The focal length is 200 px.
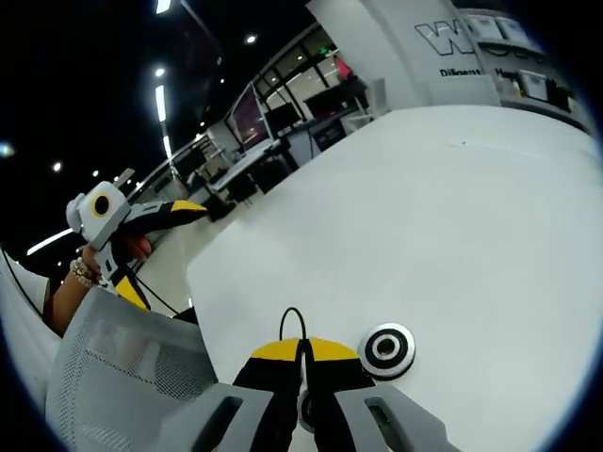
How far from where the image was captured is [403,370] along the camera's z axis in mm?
102

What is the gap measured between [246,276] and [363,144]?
19.77 inches

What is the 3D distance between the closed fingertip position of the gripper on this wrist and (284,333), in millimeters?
76

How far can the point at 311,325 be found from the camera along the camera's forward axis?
0.597 feet

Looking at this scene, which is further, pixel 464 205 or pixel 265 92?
pixel 265 92

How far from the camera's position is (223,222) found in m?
3.097

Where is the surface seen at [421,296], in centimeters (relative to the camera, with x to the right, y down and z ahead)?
(10.3, 5.0, 14.8)

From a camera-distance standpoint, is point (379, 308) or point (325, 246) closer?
point (379, 308)

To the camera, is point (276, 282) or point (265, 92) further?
point (265, 92)

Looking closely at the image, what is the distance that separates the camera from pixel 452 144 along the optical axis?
1.019 feet

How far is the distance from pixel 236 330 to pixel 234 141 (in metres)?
5.564

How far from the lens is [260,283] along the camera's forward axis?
0.268m

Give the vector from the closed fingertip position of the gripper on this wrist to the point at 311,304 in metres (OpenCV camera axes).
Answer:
(0.003, 0.008, 0.077)

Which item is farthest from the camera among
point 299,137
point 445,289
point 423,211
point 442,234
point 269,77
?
point 269,77

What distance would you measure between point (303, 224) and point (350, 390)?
29.3 centimetres

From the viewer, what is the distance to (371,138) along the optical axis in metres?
0.556

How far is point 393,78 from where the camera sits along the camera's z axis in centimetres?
131.8

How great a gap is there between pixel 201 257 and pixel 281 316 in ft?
1.146

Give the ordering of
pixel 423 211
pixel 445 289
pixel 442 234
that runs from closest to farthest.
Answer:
pixel 445 289 < pixel 442 234 < pixel 423 211

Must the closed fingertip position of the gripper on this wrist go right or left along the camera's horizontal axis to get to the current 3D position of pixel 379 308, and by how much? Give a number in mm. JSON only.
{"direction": "right", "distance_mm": 63}

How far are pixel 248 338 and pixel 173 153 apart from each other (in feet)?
19.250

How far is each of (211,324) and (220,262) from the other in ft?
0.526

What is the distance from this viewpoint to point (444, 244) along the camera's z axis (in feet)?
0.565

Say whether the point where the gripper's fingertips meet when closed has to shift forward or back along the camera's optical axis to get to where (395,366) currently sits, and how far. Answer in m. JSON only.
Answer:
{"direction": "back", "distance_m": 0.023}

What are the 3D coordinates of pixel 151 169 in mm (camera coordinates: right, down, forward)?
(-4120, -1856, 3962)

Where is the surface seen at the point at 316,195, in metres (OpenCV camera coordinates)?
(0.024, -0.089, 0.404)

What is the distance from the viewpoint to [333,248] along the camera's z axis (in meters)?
0.254
